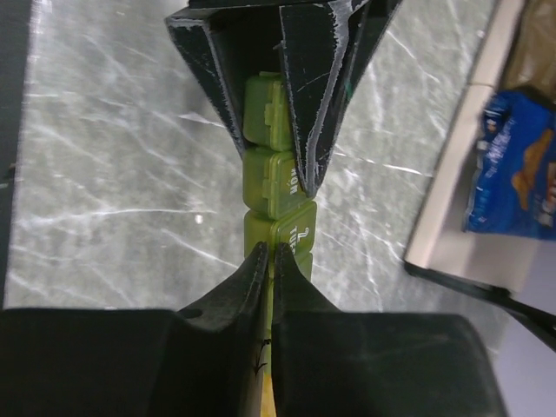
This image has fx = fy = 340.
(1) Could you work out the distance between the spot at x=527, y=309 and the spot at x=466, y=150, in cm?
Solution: 19.9 centimetres
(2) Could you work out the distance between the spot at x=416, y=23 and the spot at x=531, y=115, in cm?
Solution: 16.8 centimetres
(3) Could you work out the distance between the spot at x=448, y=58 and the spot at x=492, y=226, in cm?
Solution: 20.2 centimetres
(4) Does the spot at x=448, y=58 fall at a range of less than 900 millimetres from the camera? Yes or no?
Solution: yes
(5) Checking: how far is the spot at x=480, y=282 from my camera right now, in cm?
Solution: 48.2 centimetres
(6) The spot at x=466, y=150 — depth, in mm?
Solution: 402 millimetres
